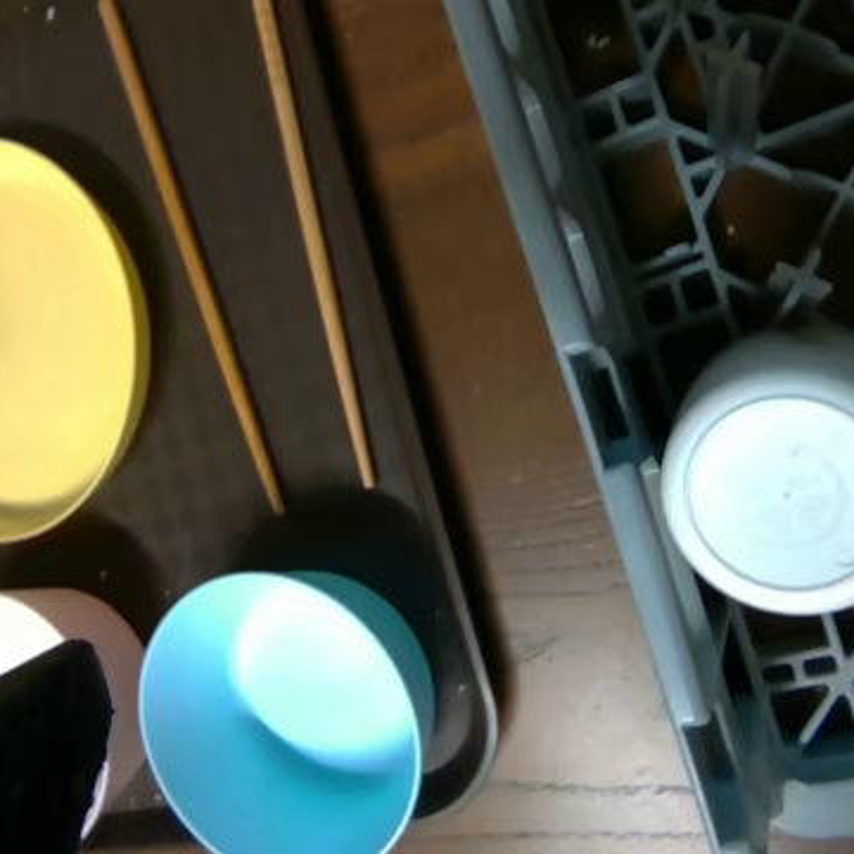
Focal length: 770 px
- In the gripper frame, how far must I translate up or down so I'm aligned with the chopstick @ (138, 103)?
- up by 0.060 meters
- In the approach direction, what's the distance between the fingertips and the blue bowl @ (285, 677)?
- approx. 0.181 meters
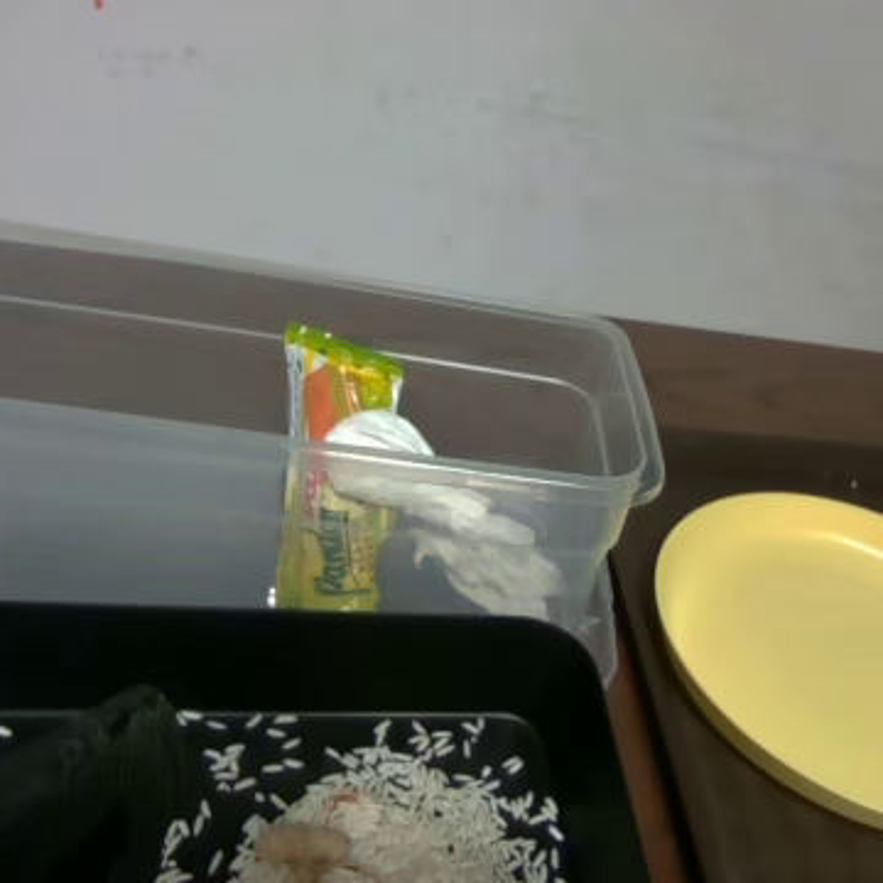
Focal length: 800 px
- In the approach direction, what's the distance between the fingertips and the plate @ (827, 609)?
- approx. 0.226 meters
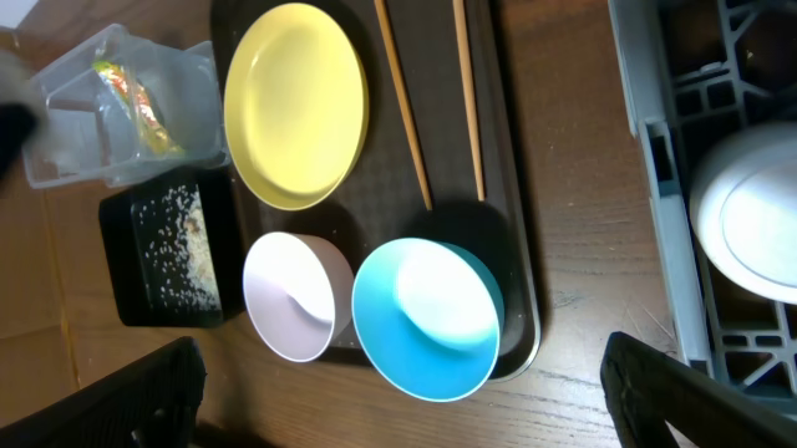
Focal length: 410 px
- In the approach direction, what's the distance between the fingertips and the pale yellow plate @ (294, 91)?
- approx. 0.327 meters
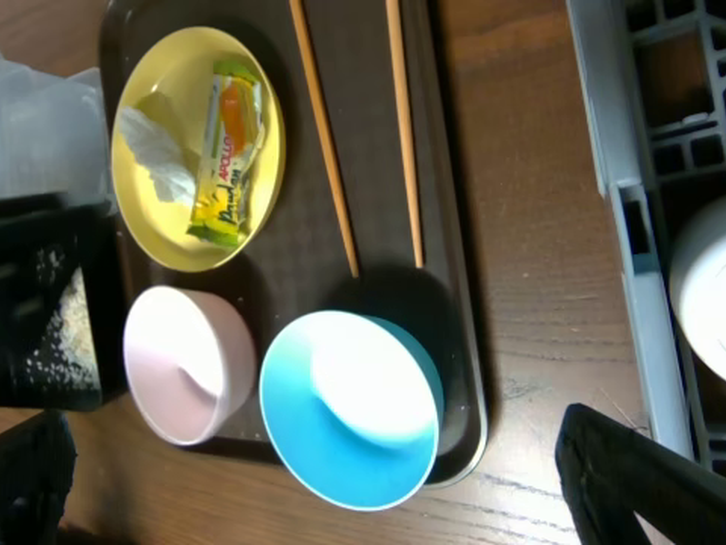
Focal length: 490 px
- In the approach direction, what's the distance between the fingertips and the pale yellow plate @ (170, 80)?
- approx. 0.354 meters
